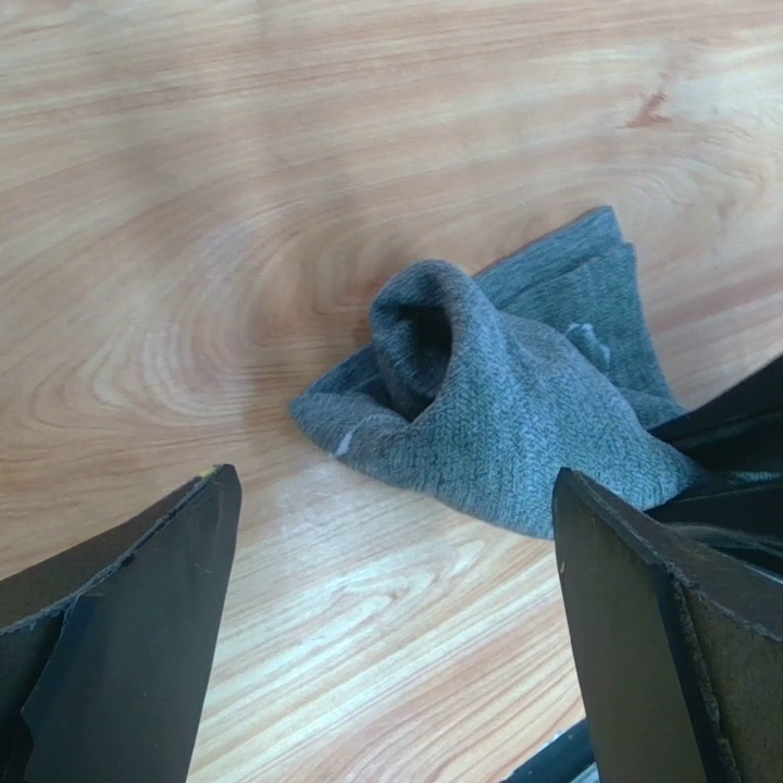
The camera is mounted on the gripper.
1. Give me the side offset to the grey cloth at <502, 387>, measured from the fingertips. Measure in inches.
right 1.0
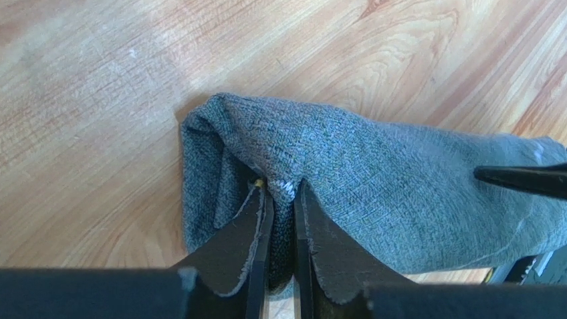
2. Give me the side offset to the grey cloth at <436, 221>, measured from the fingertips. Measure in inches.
right 2.3
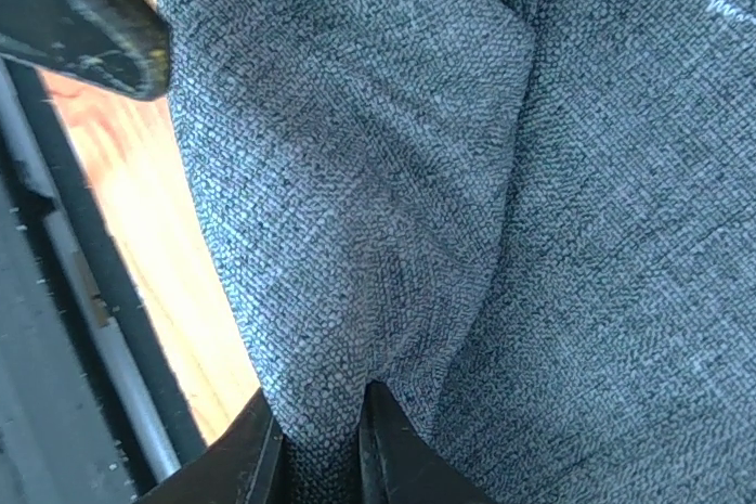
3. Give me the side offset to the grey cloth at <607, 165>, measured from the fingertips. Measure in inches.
right 2.1
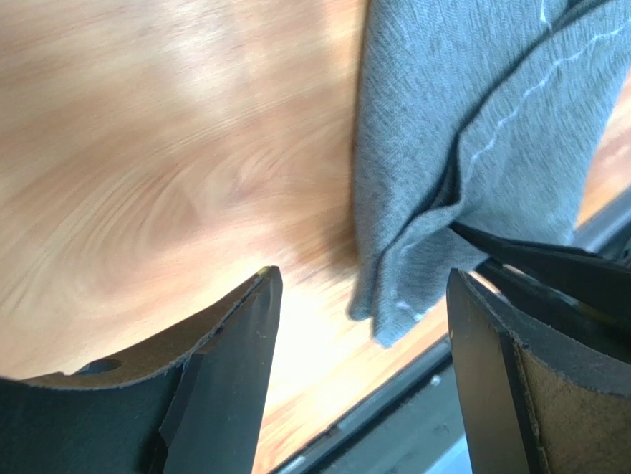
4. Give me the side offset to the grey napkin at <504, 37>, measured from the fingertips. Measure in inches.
right 2.6
